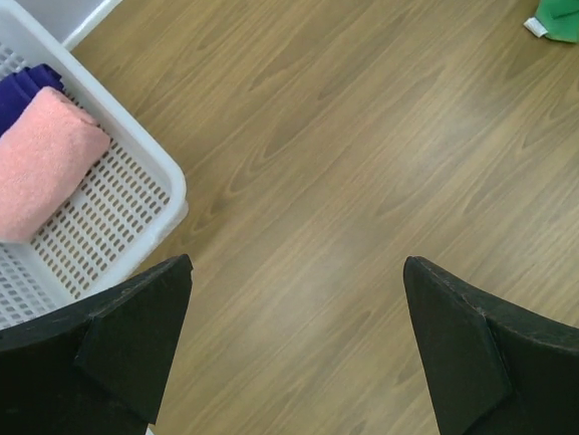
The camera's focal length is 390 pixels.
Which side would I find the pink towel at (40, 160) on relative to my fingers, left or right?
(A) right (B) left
B
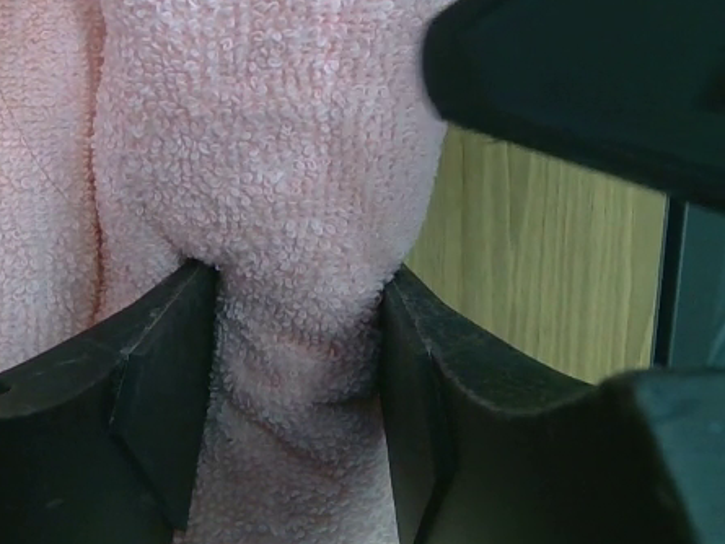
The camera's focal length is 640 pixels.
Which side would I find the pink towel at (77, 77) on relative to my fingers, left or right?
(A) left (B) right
A
